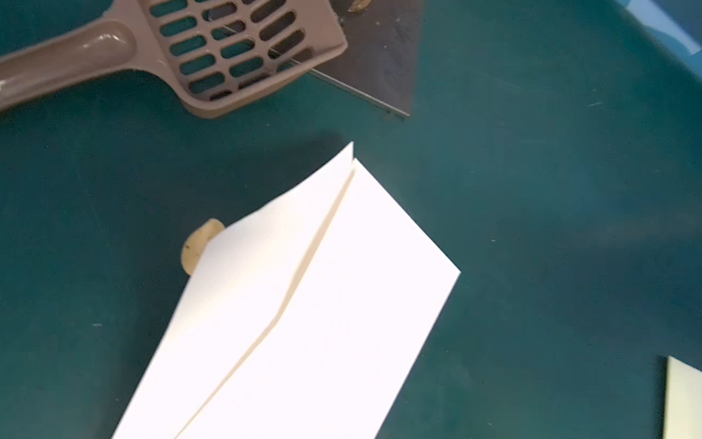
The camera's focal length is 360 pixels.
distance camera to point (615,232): 36.9 cm
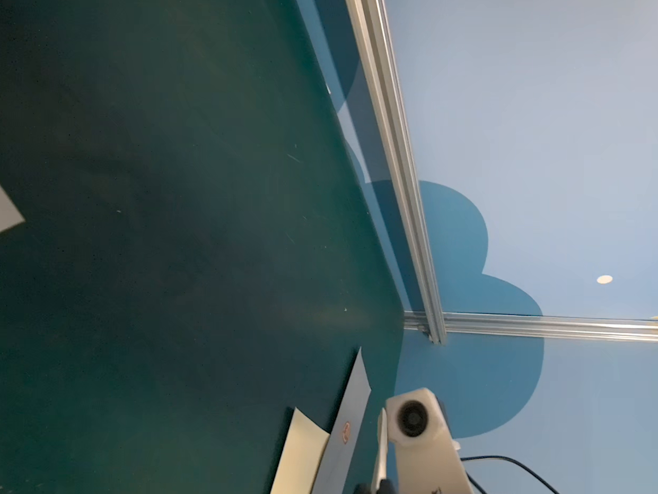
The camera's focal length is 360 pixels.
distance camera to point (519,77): 40.4 cm
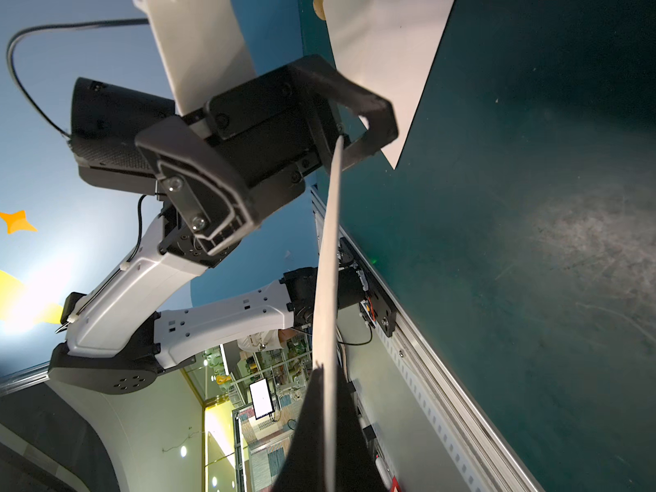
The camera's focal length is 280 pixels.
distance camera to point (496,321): 24.4 cm
